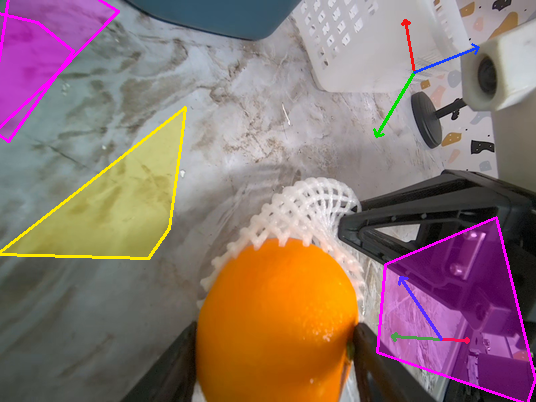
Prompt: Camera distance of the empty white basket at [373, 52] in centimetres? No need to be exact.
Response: 18

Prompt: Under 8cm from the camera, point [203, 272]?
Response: Nope

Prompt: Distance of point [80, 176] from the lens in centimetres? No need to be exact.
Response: 10

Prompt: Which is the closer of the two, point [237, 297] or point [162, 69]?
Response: point [237, 297]

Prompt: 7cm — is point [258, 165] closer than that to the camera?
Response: Nope

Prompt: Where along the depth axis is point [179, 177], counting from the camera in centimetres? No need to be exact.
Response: 12

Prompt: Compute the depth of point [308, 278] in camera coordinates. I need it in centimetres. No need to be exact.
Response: 8

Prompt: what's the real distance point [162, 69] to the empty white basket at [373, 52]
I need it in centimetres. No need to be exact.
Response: 16

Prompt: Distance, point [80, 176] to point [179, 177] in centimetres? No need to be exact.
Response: 4

